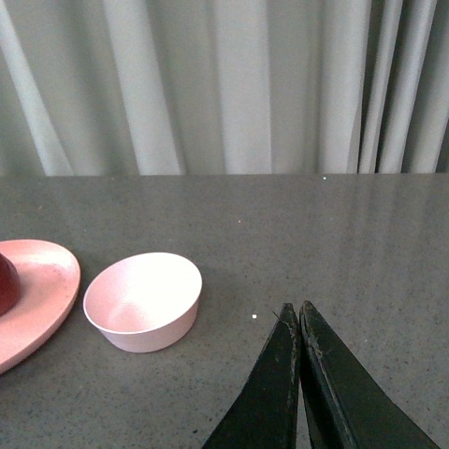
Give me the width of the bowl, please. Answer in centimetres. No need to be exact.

approximately 12 cm

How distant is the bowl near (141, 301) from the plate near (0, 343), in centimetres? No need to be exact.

approximately 14 cm

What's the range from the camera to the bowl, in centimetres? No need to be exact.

approximately 43 cm

